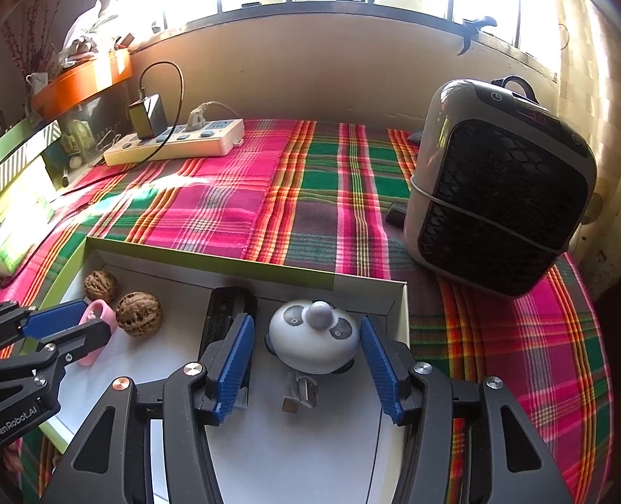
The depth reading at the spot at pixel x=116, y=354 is 12.4 centimetres.
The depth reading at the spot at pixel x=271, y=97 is 41.2 centimetres.
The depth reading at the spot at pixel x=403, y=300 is 11.8 centimetres.
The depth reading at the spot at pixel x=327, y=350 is 10.4 centimetres.
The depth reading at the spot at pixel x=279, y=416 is 11.0 centimetres.
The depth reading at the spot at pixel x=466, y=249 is 13.5 centimetres.
